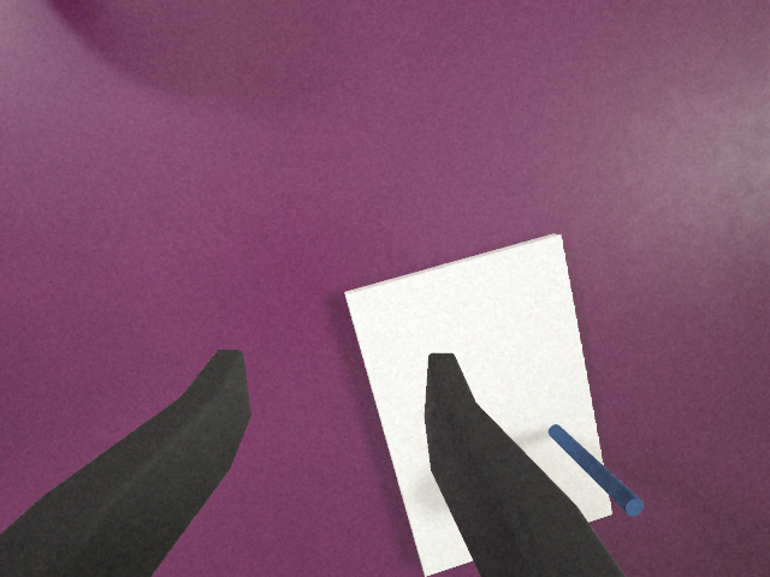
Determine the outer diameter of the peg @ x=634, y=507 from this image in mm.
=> 7 millimetres
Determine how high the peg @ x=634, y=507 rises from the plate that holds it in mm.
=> 58 millimetres
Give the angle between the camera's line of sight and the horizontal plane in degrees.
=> 78 degrees
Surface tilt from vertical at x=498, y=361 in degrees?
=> 90 degrees
